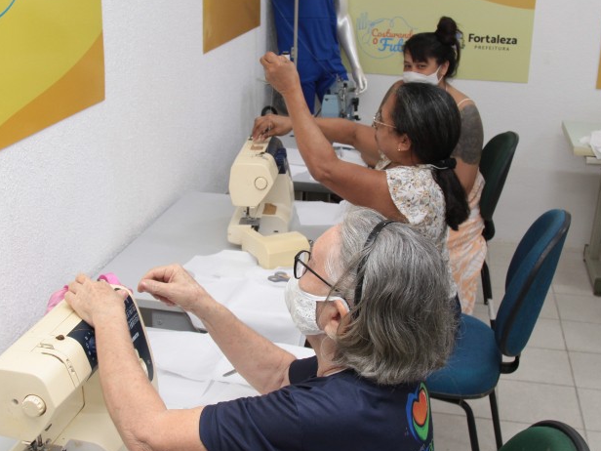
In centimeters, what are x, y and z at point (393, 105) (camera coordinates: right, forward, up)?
(27, 239, 35)

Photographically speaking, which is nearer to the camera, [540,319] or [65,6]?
[65,6]

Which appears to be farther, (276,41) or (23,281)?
(276,41)

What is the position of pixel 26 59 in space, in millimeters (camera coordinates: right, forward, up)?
(-626, 1848, 380)

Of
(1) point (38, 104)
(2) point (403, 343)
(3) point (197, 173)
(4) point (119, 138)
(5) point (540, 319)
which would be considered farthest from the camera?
(5) point (540, 319)

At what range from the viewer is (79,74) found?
2118 mm

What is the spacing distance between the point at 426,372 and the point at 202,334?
0.81m

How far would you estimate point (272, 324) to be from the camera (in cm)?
210

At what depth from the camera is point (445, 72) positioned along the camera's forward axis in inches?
132

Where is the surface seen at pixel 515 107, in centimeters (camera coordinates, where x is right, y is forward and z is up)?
(122, 476, 67)

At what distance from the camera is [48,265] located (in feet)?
6.81

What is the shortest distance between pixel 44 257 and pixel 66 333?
24.2 inches

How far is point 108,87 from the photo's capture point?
2.34 meters

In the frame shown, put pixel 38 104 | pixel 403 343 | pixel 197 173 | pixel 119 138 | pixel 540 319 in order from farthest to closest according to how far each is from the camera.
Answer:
pixel 540 319 > pixel 197 173 > pixel 119 138 > pixel 38 104 > pixel 403 343

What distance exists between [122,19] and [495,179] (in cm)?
182

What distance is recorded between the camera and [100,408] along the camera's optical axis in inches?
62.4

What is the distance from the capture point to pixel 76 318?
1544 mm

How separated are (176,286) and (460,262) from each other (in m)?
1.38

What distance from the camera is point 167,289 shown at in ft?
5.51

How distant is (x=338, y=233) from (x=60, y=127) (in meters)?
0.93

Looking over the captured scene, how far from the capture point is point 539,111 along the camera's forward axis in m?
4.75

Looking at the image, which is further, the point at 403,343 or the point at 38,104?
the point at 38,104

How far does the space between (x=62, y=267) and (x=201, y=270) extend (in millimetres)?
406
